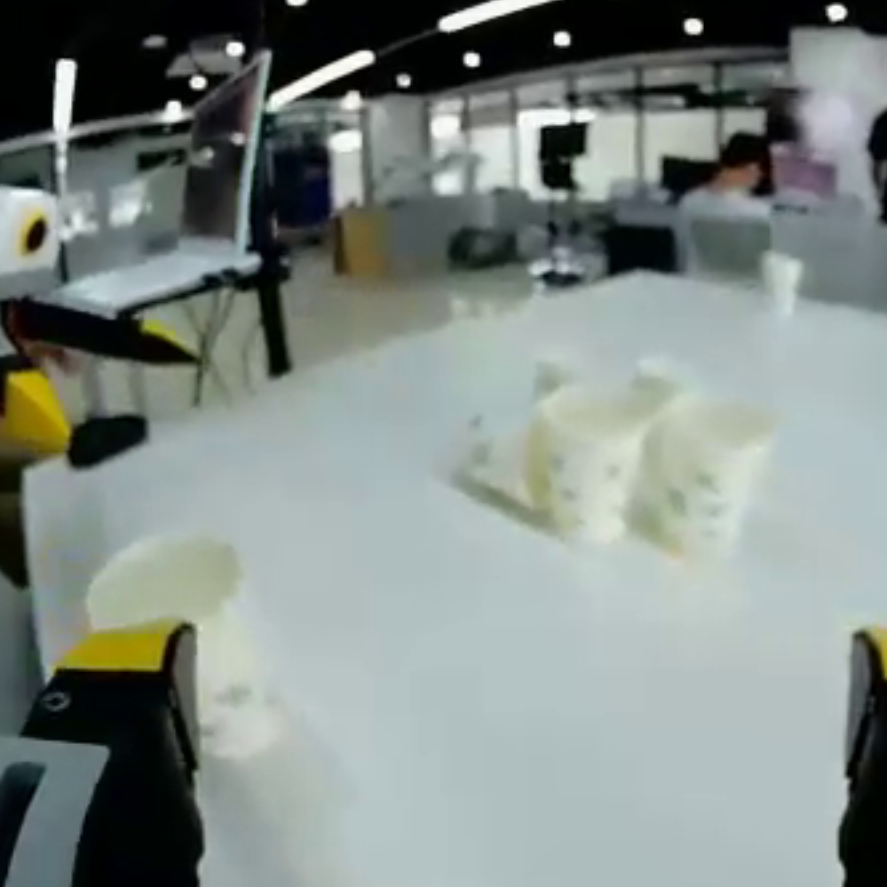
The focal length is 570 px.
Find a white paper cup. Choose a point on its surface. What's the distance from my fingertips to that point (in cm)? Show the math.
Where the fingertips would meet: at (563, 618), depth ≈ 12.8 cm
White paper cup: at (587, 430), depth ≈ 32.1 cm
Forward = object depth − fingertip depth = 32.1 − 12.8 = 19.3 cm
Right of the fingertips ≈ 2.9 cm
Down from the fingertips ≈ -3.1 cm
Distance = √(forward² + right² + down²) = √(19.3² + 2.9² + (-3.1)²) = 19.8 cm
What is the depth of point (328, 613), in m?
0.286
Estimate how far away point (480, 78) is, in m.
5.074
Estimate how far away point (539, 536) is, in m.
0.353
